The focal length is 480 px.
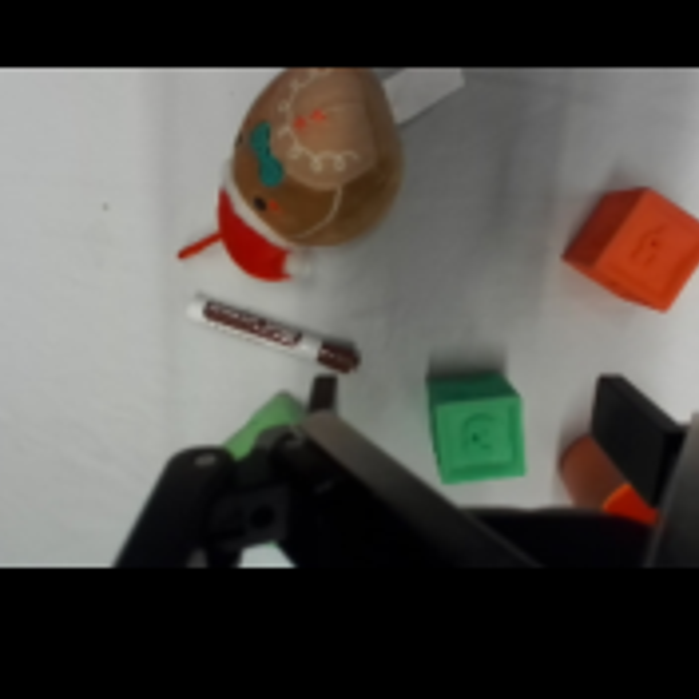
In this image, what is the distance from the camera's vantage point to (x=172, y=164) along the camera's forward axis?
1.090 feet

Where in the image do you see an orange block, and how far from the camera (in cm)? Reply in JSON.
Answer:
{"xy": [641, 248], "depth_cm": 28.5}

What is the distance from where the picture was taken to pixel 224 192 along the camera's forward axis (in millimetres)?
288

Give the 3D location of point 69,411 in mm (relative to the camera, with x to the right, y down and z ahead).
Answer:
(-214, 47, 382)

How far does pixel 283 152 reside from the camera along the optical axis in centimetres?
25.3

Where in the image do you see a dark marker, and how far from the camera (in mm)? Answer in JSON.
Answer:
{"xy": [276, 331], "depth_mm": 348}

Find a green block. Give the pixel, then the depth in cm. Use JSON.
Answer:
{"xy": [474, 422], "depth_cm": 31.6}

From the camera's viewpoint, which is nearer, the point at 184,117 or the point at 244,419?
the point at 184,117

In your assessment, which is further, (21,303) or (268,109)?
(21,303)

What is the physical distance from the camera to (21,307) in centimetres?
36.3

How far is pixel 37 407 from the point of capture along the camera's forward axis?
0.382 m

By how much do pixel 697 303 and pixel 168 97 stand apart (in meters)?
0.402

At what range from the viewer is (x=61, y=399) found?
1.245 ft

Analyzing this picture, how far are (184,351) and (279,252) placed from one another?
123 mm

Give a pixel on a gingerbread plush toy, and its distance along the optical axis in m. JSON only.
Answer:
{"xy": [315, 156], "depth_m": 0.249}

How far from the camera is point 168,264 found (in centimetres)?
35.0

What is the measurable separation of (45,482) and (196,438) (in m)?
0.128

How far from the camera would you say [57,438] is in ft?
1.273

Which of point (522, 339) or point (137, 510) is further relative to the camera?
point (137, 510)

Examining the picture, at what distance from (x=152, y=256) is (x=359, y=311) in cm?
15.4

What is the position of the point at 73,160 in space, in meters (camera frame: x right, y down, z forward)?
(-0.191, -0.131, 0.334)
